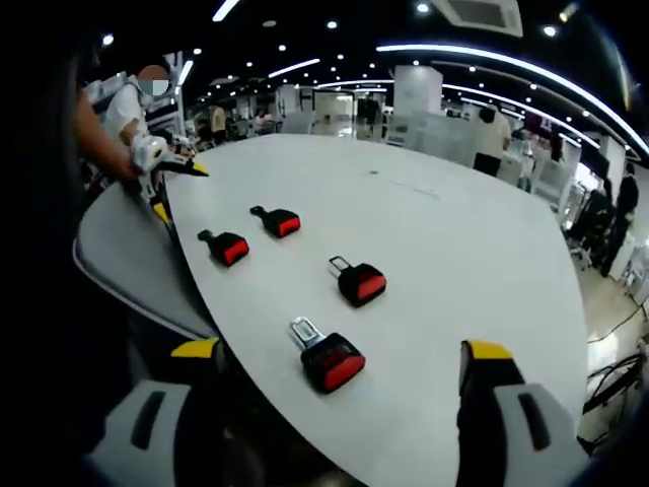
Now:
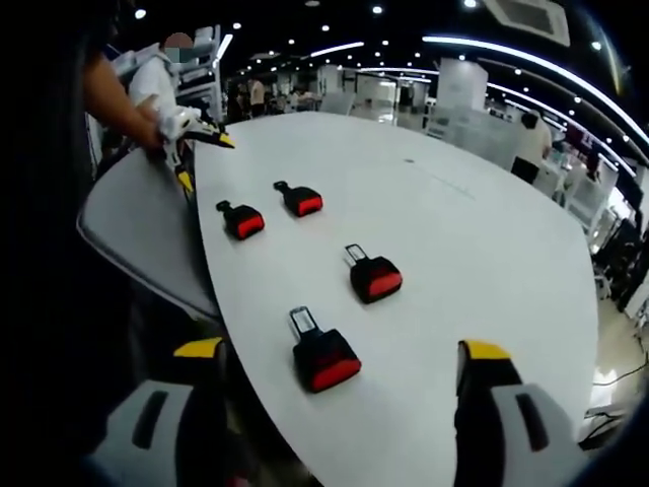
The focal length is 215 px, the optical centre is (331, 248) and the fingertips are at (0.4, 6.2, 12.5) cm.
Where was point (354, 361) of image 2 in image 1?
[358, 358]
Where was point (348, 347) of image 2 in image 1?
[351, 346]
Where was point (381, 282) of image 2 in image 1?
[367, 286]
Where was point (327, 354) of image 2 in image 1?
[332, 356]
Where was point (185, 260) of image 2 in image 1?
[177, 290]
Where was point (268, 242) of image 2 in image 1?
[254, 265]
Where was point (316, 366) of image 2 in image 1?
[325, 368]
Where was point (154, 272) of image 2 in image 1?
[153, 302]
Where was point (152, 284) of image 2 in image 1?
[153, 313]
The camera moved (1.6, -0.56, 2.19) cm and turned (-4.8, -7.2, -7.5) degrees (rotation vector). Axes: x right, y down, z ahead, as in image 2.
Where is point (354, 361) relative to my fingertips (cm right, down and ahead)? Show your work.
In image 1: (358, 358)
Lens distortion: small
With the camera's turn undone = (358, 358) rotated by (4.8, 7.2, 7.5) degrees = (371, 342)
Parallax in y = 342 - 361 = -19 px
Pixels from centre = 342 - 248 = 94 px
Depth = (focal length * move down - pixels from centre * move ahead) / parallax = (215 * (-0.56) - 94 * 2.19) / (-19) = (-120.4 - 205.86) / (-19) = -326.26 / (-19) = 17.2 cm
Right of the camera: about 2.1 cm
Down from the camera: about 10.0 cm
From the fingertips = (right, down, depth) - fingertips = (2.1, 10.0, 17.2) - (0.4, 6.2, 12.5) = (1.7, 3.8, 4.7) cm
Between the fingers? no
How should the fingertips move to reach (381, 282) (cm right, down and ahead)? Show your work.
In image 1: (367, 286)
Lens distortion: too large to triangulate
Depth: about 22.9 cm
Right of the camera: about 5.5 cm
Down from the camera: about 3.7 cm
From the fingertips = (right, down, depth) - fingertips = (5.5, 3.7, 22.9) - (0.4, 6.2, 12.5) = (5.1, -2.5, 10.4) cm
Between the fingers? no
